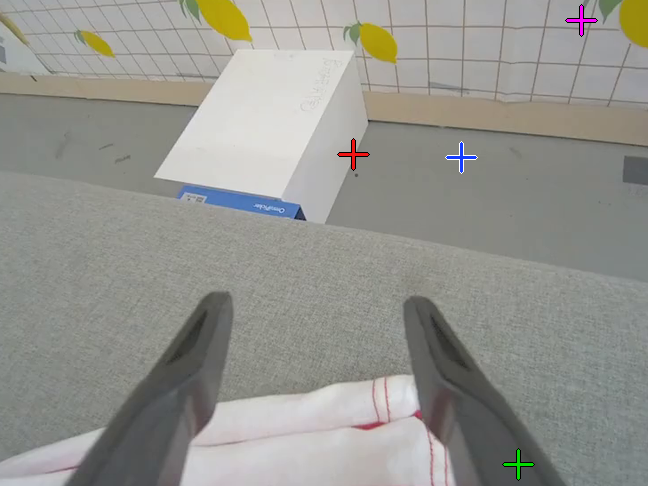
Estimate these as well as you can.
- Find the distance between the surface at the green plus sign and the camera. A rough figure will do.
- Looks like 7 centimeters.
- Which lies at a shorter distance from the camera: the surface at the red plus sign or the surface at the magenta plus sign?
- The surface at the magenta plus sign, I think.
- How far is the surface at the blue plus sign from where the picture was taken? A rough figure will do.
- About 72 centimeters from the camera.
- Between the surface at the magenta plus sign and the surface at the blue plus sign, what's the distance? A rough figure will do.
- Around 24 centimeters.
